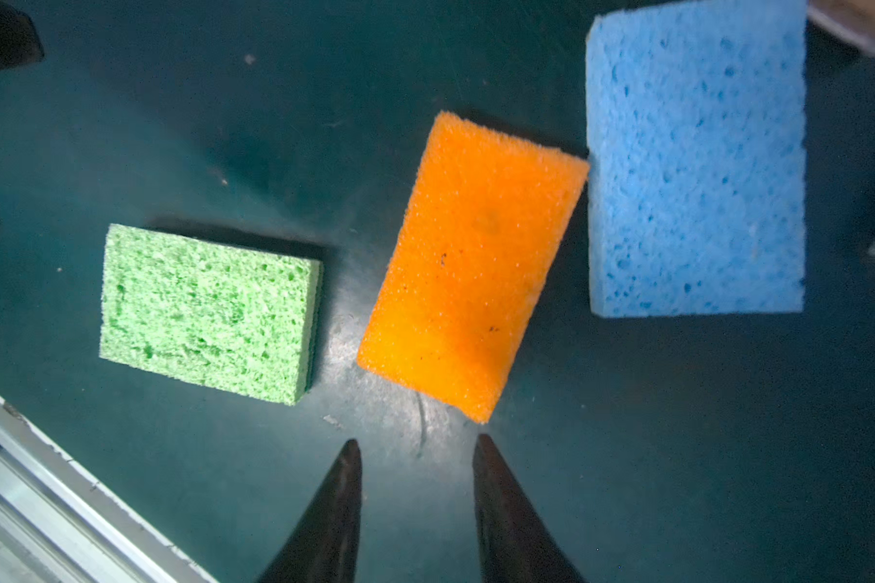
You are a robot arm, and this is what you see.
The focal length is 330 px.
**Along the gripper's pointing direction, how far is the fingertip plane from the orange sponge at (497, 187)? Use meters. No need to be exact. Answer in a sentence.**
To be level with the orange sponge at (497, 187), the gripper must still advance 0.08m.

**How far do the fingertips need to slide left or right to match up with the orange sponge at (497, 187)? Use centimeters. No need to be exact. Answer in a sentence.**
The TCP must translate sideways to align with the orange sponge at (497, 187), by 4cm to the right.

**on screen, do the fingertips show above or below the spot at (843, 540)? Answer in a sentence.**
The fingertips appear above the spot at (843, 540) in the shot.

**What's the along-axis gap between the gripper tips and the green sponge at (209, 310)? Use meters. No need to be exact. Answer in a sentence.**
Only counting the approach direction, the green sponge at (209, 310) is forward of the fingertip plane by 0.08m.

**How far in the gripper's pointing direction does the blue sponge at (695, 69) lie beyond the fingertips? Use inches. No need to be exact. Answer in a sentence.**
The approach depth from the fingertips to the blue sponge at (695, 69) is about 4in.

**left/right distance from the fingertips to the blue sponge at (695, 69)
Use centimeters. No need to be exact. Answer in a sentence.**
The lateral shift required before the jaws line up with the blue sponge at (695, 69) is 12cm to the right.

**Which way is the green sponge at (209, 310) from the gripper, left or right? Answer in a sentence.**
From the hand's current position, the green sponge at (209, 310) is to the left.

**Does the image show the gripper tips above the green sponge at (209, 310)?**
No.

